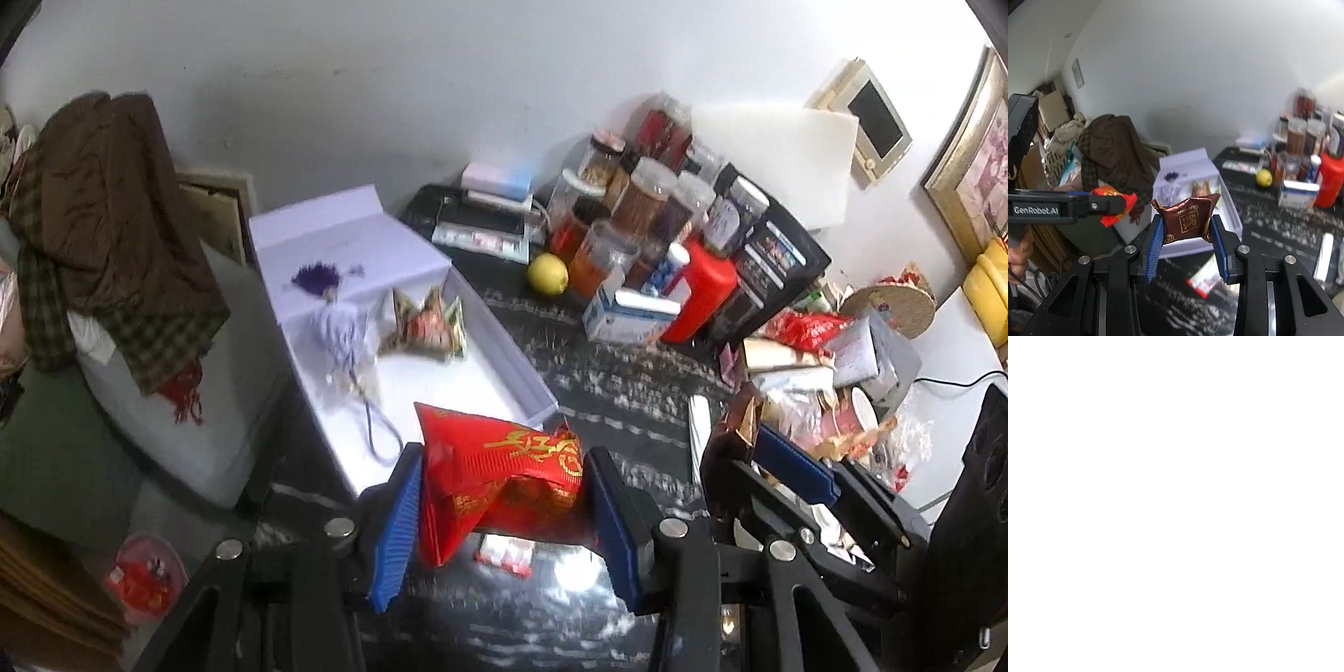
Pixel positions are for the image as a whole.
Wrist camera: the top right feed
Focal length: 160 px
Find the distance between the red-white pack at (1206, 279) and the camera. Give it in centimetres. Close to 27.9 cm.
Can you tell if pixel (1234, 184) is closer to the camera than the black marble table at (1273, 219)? no
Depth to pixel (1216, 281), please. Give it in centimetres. About 27.1 cm from the camera.
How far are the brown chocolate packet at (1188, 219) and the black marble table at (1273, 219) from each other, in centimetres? About 37.1 cm.
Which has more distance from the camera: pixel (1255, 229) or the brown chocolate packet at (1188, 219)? The farther one is pixel (1255, 229).
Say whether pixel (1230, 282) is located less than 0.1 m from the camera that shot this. yes
